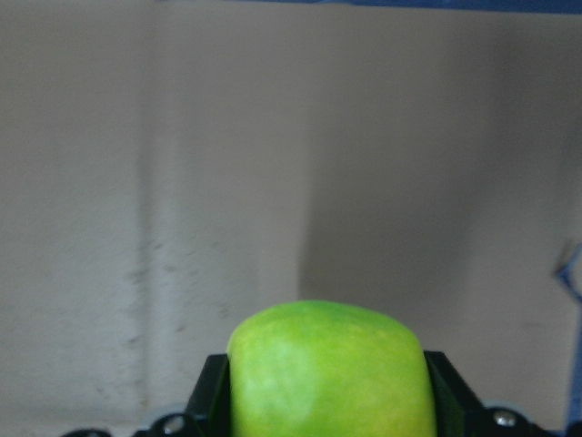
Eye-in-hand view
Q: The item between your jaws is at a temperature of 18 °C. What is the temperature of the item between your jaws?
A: It is at 18 °C.
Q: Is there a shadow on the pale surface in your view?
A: Yes, there is.
Q: Measure point (342, 194) to the apple at pixel (327, 372), straight line. Measure in millimetres.
A: ~107 millimetres
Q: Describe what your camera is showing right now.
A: A shiny green apple sits between the black gripper's jaws at the bottom of the view, in front of a blurry, pale, marked surface with bits of blue at its edges.
Q: Is the apple at pixel (327, 372) nearer to the point the photo was taken from than point (175, 163)? True or false?
A: True
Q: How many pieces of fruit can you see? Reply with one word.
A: One
Q: depth from camera for point (342, 194)
Measure in millimetres.
A: ~223 millimetres
